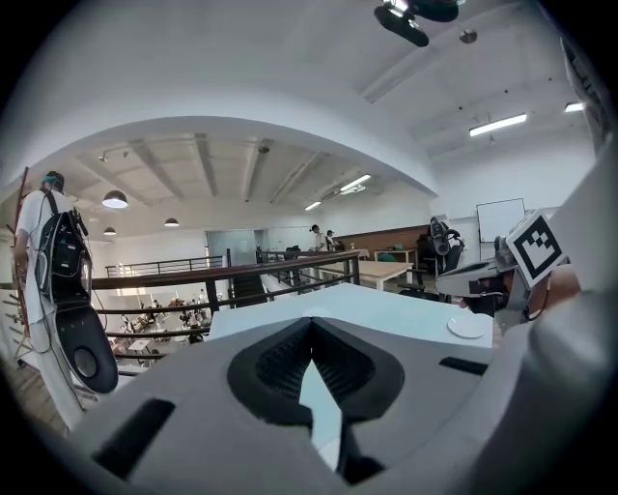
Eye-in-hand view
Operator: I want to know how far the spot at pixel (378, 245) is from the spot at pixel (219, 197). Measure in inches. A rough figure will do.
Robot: 254 inches
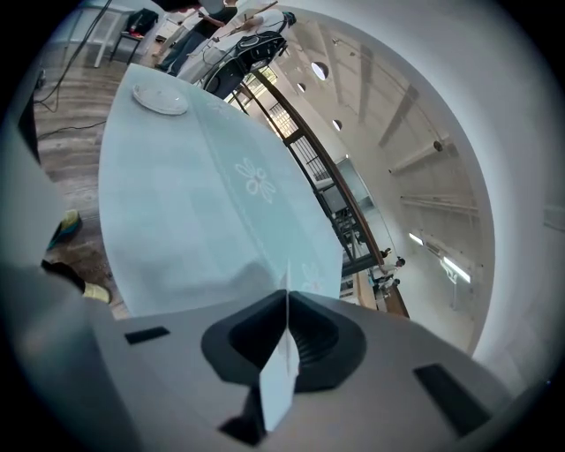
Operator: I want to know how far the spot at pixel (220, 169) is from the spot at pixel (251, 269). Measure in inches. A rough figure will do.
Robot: 9 inches
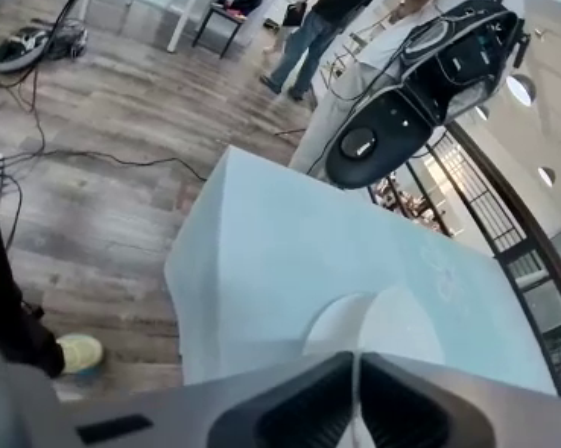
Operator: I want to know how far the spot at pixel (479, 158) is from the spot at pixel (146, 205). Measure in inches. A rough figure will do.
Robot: 64 inches
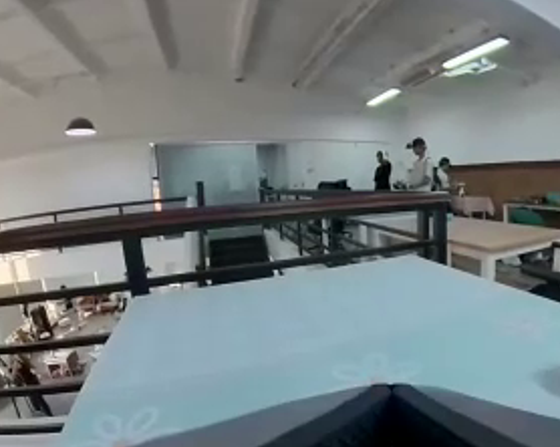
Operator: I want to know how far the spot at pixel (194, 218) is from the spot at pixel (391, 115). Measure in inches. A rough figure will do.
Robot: 227 inches
